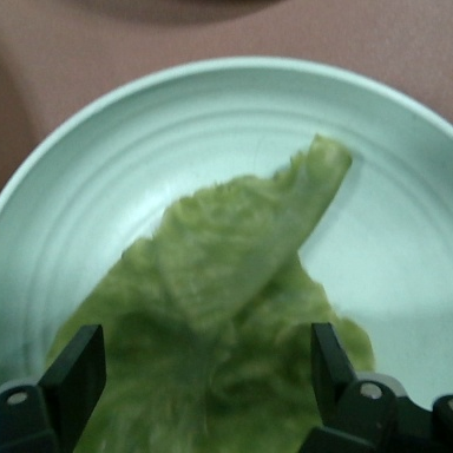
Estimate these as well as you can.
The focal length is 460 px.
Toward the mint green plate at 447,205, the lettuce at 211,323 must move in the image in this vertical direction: up.
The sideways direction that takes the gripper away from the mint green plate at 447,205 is left.
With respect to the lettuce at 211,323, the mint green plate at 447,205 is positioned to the right in the frame.
